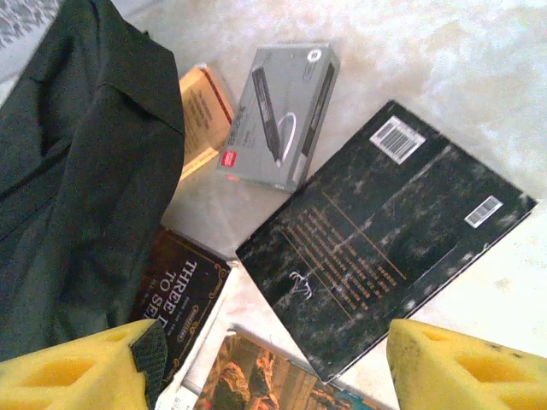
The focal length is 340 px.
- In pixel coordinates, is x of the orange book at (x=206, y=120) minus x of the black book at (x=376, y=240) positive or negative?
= negative
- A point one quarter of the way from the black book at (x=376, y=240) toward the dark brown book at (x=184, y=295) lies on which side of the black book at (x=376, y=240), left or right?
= left
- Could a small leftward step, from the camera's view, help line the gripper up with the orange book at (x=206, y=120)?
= yes
